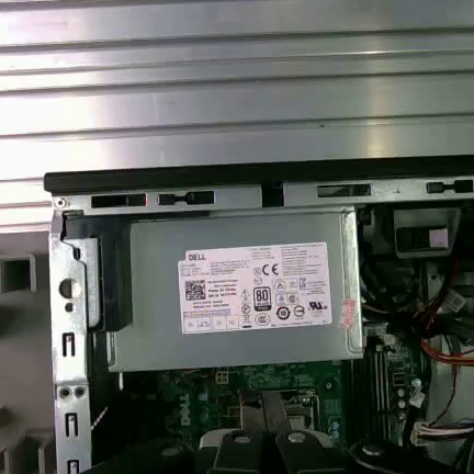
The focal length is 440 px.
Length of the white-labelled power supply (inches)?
4.6
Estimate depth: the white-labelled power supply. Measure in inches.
8.7
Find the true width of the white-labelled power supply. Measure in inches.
3.0
